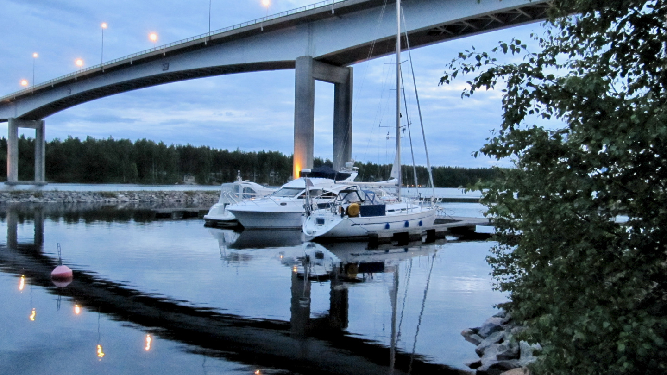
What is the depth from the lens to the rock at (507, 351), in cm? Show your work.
Edge pixels: (496, 352), (519, 352)
Actual size across the line of sight ≈ 30.7 cm
Apparent size = 519 − 496 = 23 px
Focal length ≈ 550 px
Depth = focal length × actual size / apparent size = 550 × 30.7 / 23 = 734.1 cm
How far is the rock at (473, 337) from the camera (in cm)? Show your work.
Edge pixels: (460, 333), (483, 339)
Actual size across the line of sight ≈ 38.4 cm
Apparent size = √((483 − 460)² + (339 − 333)²) = 24 px
Depth = focal length × actual size / apparent size = 550 × 38.4 / 24 = 880.0 cm
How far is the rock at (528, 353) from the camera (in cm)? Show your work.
Edge pixels: (522, 340), (522, 366)
Actual size across the line of sight ≈ 34.2 cm
Apparent size = 366 − 340 = 26 px
Depth = focal length × actual size / apparent size = 550 × 34.2 / 26 = 723.5 cm
